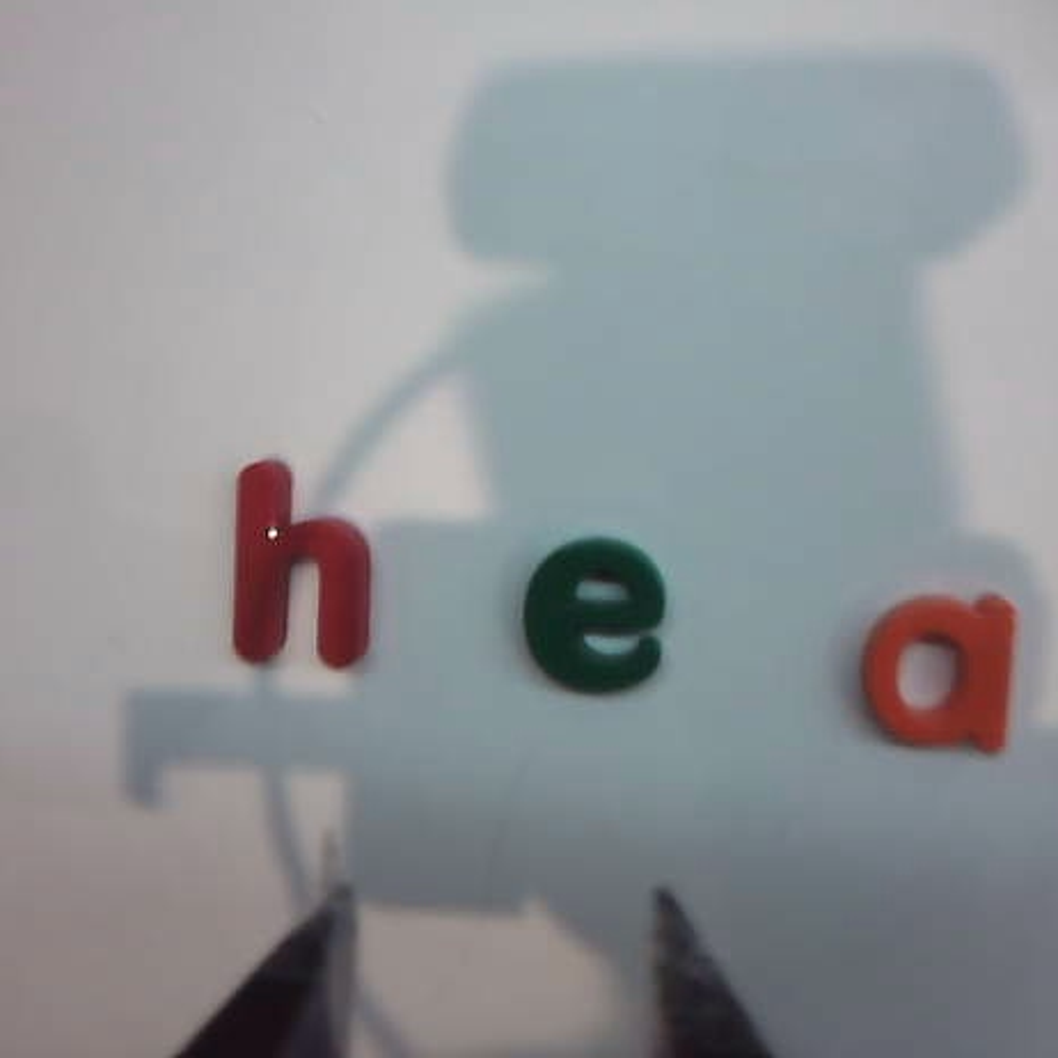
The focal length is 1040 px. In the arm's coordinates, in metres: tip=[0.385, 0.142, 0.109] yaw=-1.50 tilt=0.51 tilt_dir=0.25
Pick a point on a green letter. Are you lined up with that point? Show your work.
Green letter: pixel (562, 617)
Where the gripper would land: (591, 716)
Gap right in the image ≈ -0.004 m
Gap up in the image ≈ 0.017 m
Image right, in the arm's axes = (cos(yaw), sin(yaw)) = (cos(-1.50), sin(-1.50)) = (0.071, -0.997)
Image up, in the arm's axes = (-sin(yaw), cos(yaw)) = (0.997, 0.071)
Move = gap right × image right + gap up × image up = -0.004 × (0.071, -0.997) + 0.017 × (0.997, 0.071) = (0.017, 0.005) m
New position = tip + move = (0.385, 0.142) + (0.017, 0.005) = (0.402, 0.147) m
Length of the move = √(0.017² + 0.005²) = 0.018 m
Lined up (within 0.02 m)? 0.018 < 0.02, so yes
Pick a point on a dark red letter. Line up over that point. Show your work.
Dark red letter: pixel (271, 543)
Where the gripper would land: (591, 716)
Gap right in the image ≈ -0.050 m
Gap up in the image ≈ 0.028 m
Image right, in the arm's axes = (cos(yaw), sin(yaw)) = (cos(-1.50), sin(-1.50)) = (0.071, -0.997)
Image up, in the arm's axes = (-sin(yaw), cos(yaw)) = (0.997, 0.071)
Move = gap right × image right + gap up × image up = -0.050 × (0.071, -0.997) + 0.028 × (0.997, 0.071) = (0.024, 0.052) m
New position = tip + move = (0.385, 0.142) + (0.024, 0.052) = (0.409, 0.194) m
Length of the move = √(0.024² + 0.052²) = 0.057 m
Lined up before the move (within 0.02 m)? 0.057 ≥ 0.02, so no
